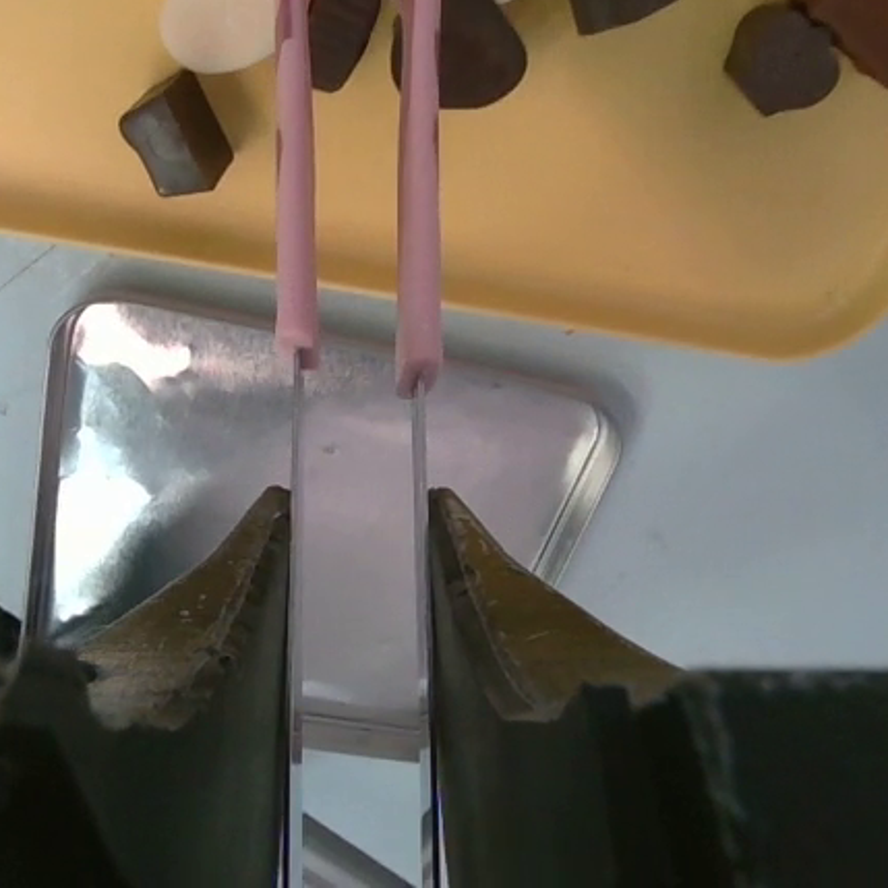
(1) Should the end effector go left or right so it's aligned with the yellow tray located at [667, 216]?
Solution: Confirmed: right.
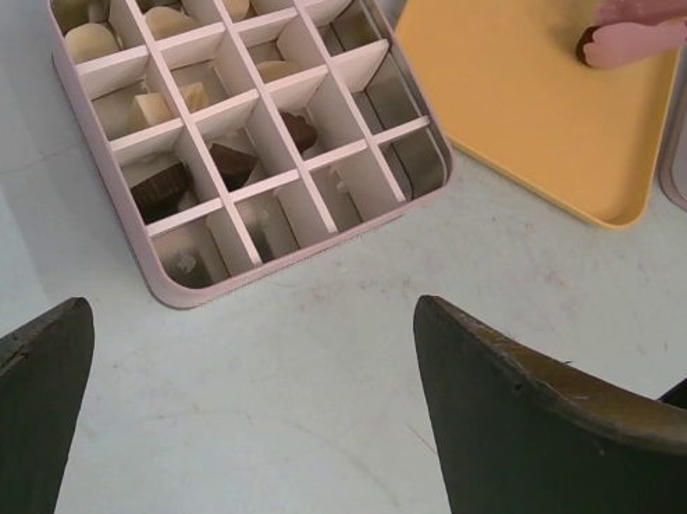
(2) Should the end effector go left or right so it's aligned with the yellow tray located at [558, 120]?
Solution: Confirmed: right.
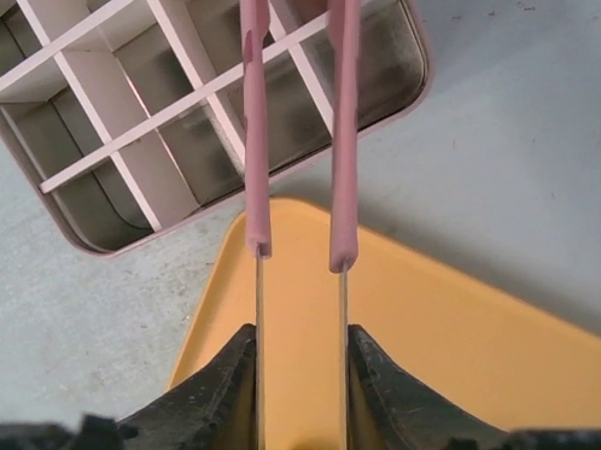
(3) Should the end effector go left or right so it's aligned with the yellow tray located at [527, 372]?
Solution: Confirmed: right.
